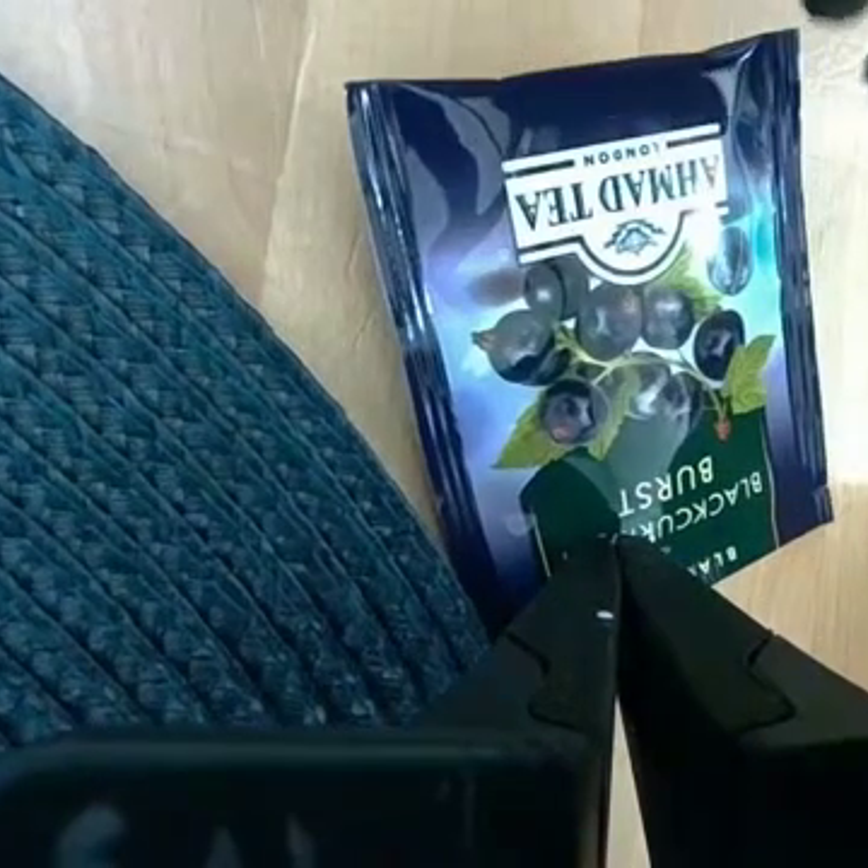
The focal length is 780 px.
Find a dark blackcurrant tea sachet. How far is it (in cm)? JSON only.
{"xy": [587, 191], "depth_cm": 9.6}
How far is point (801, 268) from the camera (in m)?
0.12
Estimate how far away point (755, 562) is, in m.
0.12
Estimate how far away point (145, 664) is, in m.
0.08
